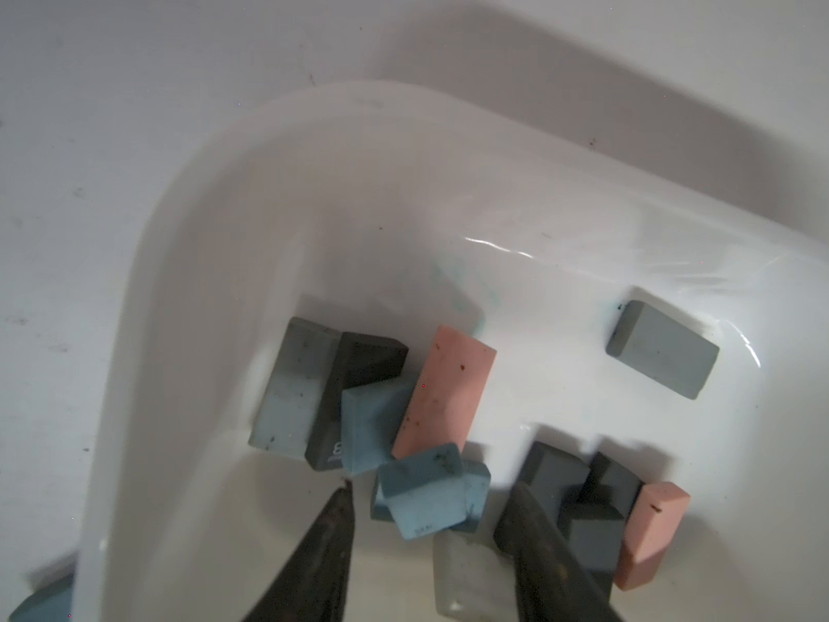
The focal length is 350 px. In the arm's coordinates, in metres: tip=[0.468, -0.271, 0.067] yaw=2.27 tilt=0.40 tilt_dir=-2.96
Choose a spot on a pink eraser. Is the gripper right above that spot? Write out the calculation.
Pink eraser: pixel (452, 381)
Spot straight below the gripper: (419, 475)
Gap right in the image ≈ 0.014 m
Gap up in the image ≈ 0.022 m
Image right, in the arm's axes = (cos(yaw), sin(yaw)) = (cos(2.27), sin(2.27)) = (-0.644, 0.765)
Image up, in the arm's axes = (-sin(yaw), cos(yaw)) = (-0.765, -0.644)
Move = gap right · image right + gap up · image up = 0.014 · (-0.644, 0.765) + 0.022 · (-0.765, -0.644) = (-0.026, -0.003) m
Goal = tip + move = (0.468, -0.271) + (-0.026, -0.003) = (0.442, -0.274) m
Distance to move = √((-0.026)² + (-0.003)²) = 0.026 m
Lined up (within 0.02 m)? 0.026 ≥ 0.02, so no
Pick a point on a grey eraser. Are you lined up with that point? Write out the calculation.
Grey eraser: pixel (652, 342)
Spot straight below the gripper: (419, 475)
Gap right in the image ≈ 0.103 m
Gap up in the image ≈ 0.029 m
Image right, in the arm's axes = (cos(yaw), sin(yaw)) = (cos(2.27), sin(2.27)) = (-0.644, 0.765)
Image up, in the arm's axes = (-sin(yaw), cos(yaw)) = (-0.765, -0.644)
Move = gap right · image right + gap up · image up = 0.103 · (-0.644, 0.765) + 0.029 · (-0.765, -0.644) = (-0.089, 0.060) m
Goal = tip + move = (0.468, -0.271) + (-0.089, 0.060) = (0.379, -0.211) m
Distance to move = √((-0.089)² + 0.060²) = 0.107 m
Lined up (within 0.02 m)? 0.107 ≥ 0.02, so no
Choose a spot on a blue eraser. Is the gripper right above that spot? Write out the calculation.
Blue eraser: pixel (372, 405)
Spot straight below the gripper: (419, 475)
Gap right in the image ≈ -0.013 m
Gap up in the image ≈ 0.017 m
Image right, in the arm's axes = (cos(yaw), sin(yaw)) = (cos(2.27), sin(2.27)) = (-0.644, 0.765)
Image up, in the arm's axes = (-sin(yaw), cos(yaw)) = (-0.765, -0.644)
Move = gap right · image right + gap up · image up = -0.013 · (-0.644, 0.765) + 0.017 · (-0.765, -0.644) = (-0.005, -0.021) m
Goal = tip + move = (0.468, -0.271) + (-0.005, -0.021) = (0.463, -0.292) m
Distance to move = √((-0.005)² + (-0.021)²) = 0.022 m
Lined up (within 0.02 m)? 0.022 ≥ 0.02, so no
